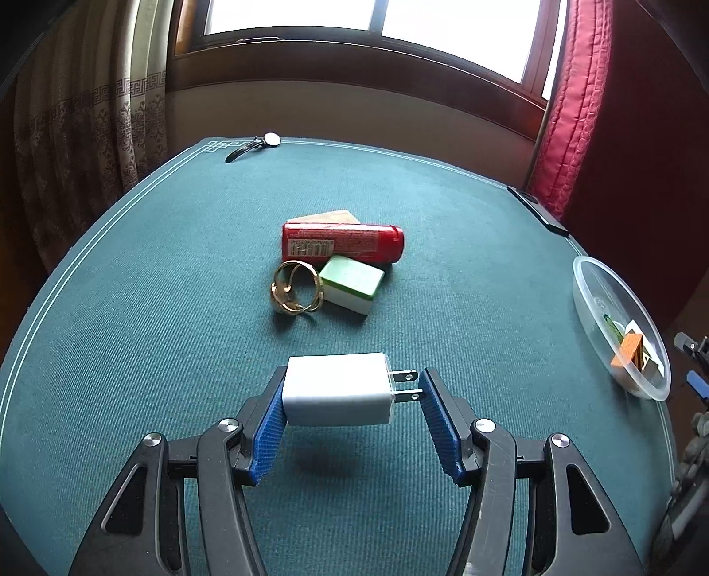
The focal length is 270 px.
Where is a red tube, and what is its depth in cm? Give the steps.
Location: (311, 243)
Opposite edges: (281, 242), (403, 245)
Apparent span = sqrt((403 - 281)**2 + (245 - 242)**2) = 122 px
True span ~ 8.8 cm
Depth = focal length * true span / apparent span = 270 * 8.8 / 122 = 19.5 cm
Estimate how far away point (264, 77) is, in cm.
47.5
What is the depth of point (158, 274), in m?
0.176
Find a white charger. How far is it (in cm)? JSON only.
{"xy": [345, 388], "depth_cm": 10.1}
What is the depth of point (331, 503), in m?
0.103
